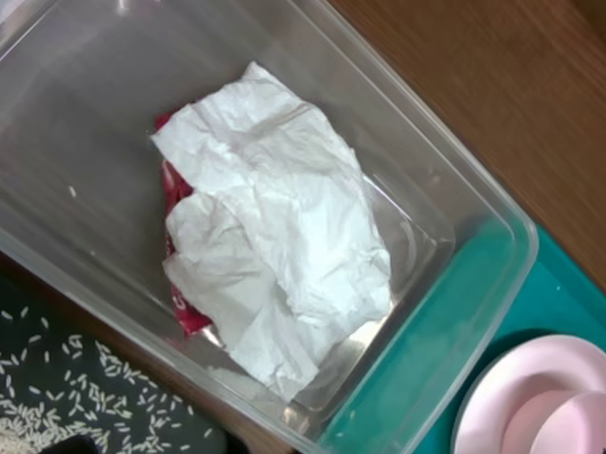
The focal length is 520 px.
What's the white napkin's width?
0.177 metres.
